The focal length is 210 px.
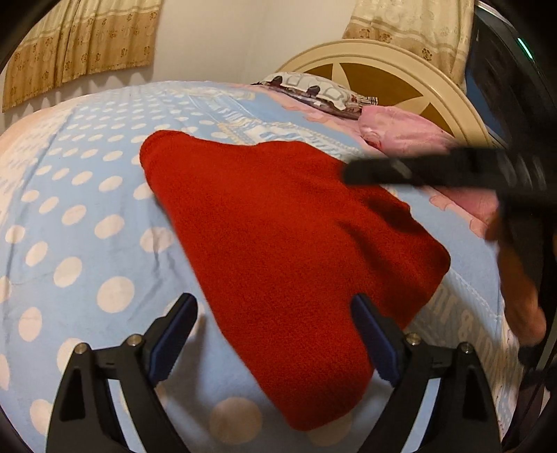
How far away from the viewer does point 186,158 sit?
173 mm

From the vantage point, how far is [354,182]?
4.47 inches

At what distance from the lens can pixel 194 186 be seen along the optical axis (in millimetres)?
152

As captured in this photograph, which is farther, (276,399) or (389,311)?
(389,311)

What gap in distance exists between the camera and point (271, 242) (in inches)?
4.99

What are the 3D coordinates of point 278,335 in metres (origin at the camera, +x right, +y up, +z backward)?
(0.003, -0.047, -0.097)

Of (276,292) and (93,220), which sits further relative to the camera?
(93,220)

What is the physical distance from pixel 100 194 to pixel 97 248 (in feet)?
0.269

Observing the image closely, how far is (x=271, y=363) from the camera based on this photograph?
3.56 inches

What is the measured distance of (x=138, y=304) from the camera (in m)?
0.117

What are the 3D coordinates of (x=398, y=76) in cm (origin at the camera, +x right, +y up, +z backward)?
(62.5, 80.5, -68.2)

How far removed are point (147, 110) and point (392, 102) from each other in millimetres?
1054

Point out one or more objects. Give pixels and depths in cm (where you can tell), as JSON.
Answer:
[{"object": "cream headboard", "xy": [383, 70]}, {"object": "pink pillow", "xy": [404, 129], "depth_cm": 48.3}, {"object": "red knitted garment", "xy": [279, 244], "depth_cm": 12.6}, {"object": "patterned pillow", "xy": [313, 91], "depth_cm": 79.8}, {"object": "blue dotted bedspread", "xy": [70, 209]}]

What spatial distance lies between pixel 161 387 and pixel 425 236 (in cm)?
21.2

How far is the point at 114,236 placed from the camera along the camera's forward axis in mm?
145

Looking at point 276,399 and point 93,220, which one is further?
point 93,220

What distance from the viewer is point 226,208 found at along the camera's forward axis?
14.0cm

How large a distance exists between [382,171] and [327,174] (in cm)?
10.3
